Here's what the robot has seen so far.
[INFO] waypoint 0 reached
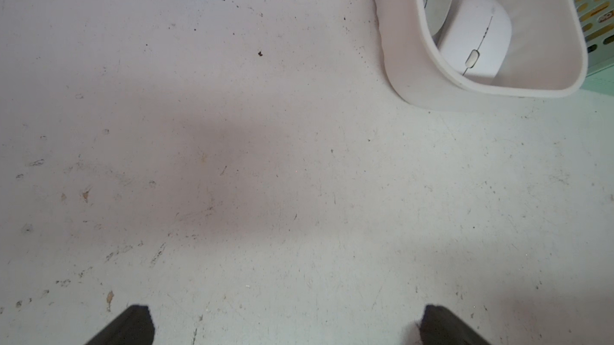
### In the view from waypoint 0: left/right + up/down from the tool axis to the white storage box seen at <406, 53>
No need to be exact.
95 mm right, 56 mm up

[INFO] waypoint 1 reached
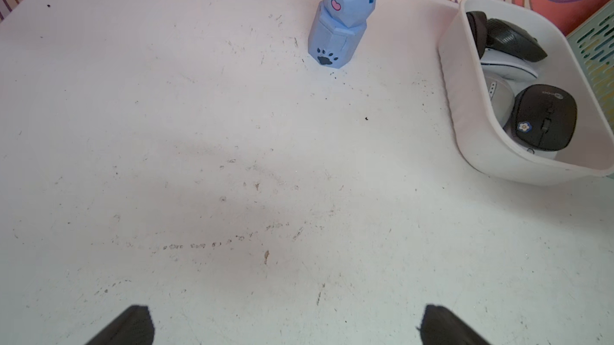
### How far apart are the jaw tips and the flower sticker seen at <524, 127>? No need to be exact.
382 mm

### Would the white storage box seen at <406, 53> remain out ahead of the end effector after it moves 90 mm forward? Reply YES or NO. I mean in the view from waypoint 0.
YES

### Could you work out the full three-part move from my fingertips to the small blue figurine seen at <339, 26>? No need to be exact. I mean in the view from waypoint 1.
63 mm right, 67 mm up, 294 mm forward

